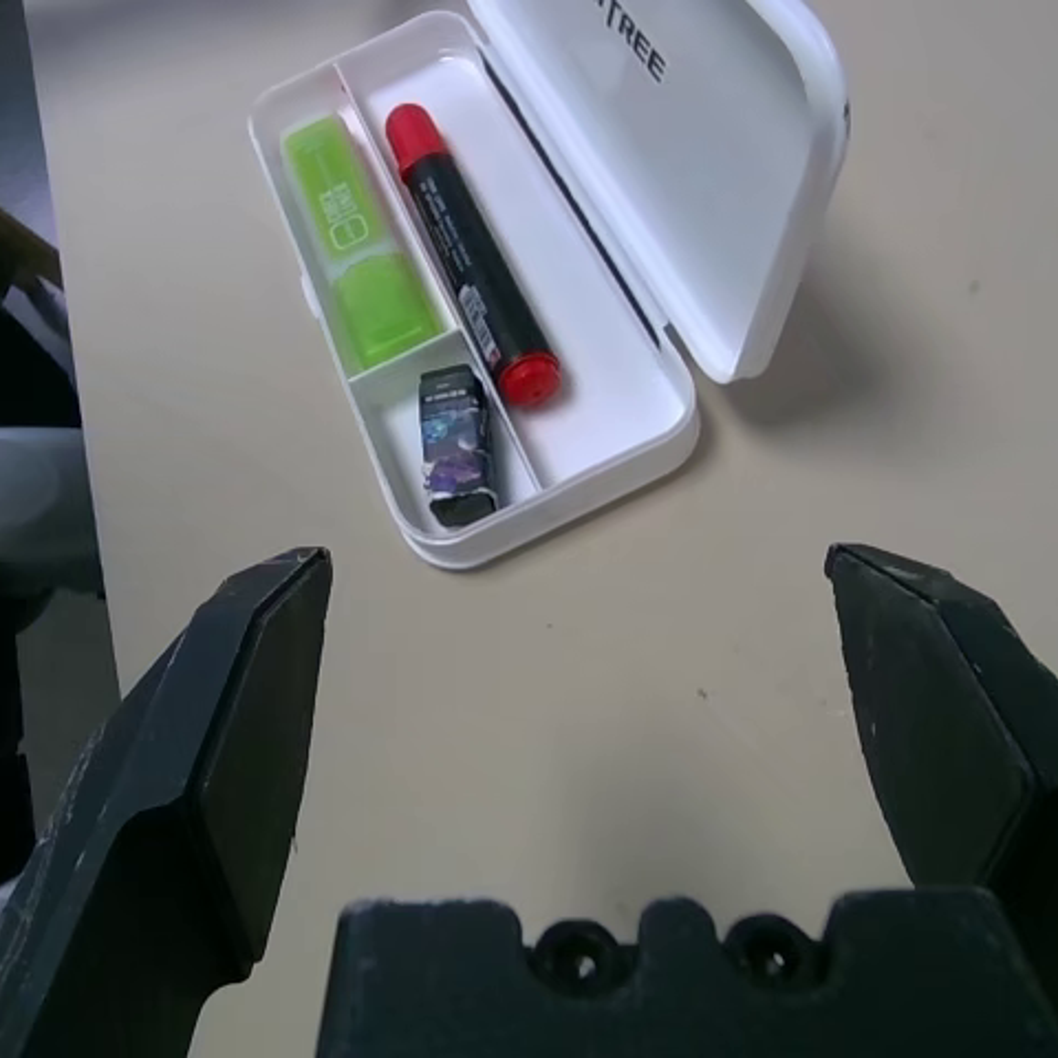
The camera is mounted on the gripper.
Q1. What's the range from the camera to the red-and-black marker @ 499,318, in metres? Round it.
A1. About 0.24 m

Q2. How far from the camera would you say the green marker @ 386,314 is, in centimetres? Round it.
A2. About 25 cm

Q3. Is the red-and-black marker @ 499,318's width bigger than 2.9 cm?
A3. No

